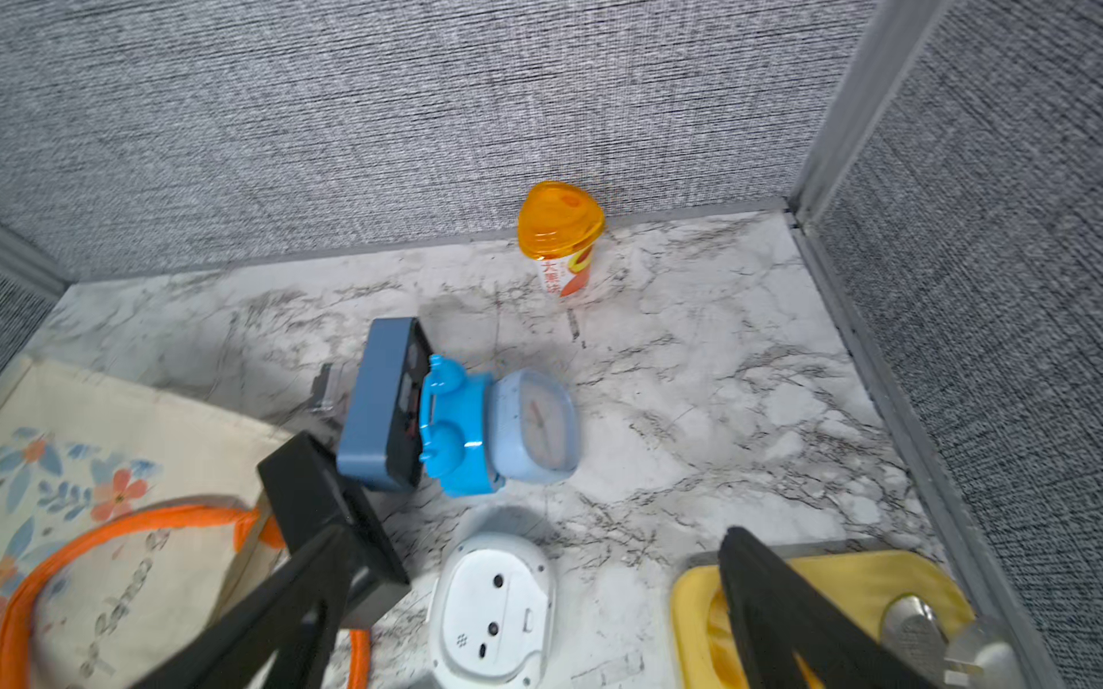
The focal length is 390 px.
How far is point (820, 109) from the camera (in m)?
0.420
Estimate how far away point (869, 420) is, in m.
0.378
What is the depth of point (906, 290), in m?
0.418
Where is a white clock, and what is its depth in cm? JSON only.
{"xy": [492, 608], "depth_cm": 30.7}
